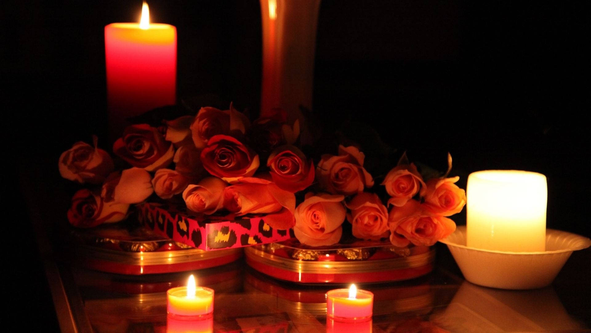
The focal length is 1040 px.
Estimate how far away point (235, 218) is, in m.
0.970
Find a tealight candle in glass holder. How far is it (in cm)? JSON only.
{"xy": [190, 302], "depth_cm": 86.6}
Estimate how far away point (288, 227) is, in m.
0.977
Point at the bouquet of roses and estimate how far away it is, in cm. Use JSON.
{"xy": [259, 181], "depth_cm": 95.8}
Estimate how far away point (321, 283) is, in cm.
99.7
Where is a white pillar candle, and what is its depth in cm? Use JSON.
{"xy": [506, 211], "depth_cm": 99.4}
